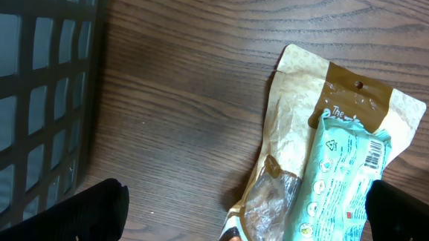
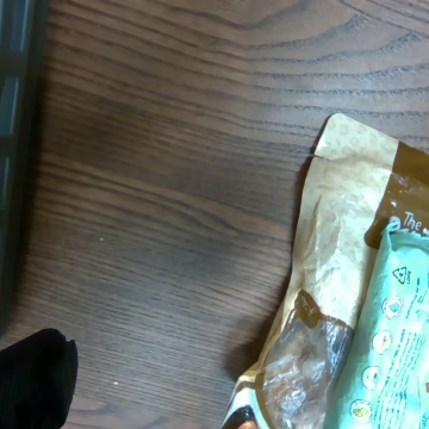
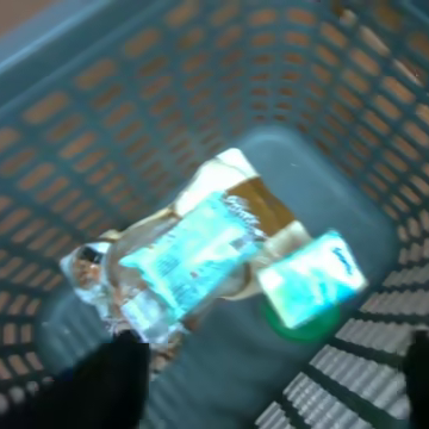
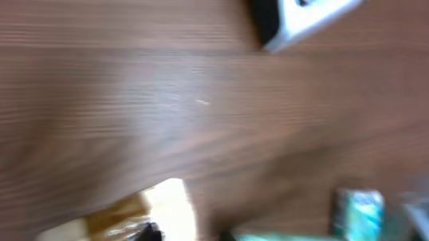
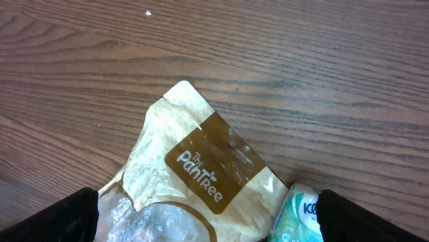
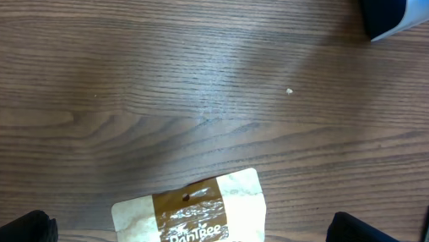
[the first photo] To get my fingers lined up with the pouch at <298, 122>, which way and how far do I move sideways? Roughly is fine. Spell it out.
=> five centimetres to the right
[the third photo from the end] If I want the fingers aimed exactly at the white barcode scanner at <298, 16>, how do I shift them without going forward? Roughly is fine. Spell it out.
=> eleven centimetres to the right / seven centimetres up
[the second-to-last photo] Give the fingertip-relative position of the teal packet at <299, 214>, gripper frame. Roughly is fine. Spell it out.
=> seven centimetres to the right / seven centimetres down / five centimetres forward
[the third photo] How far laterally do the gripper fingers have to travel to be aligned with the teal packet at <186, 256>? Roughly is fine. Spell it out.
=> seven centimetres to the left
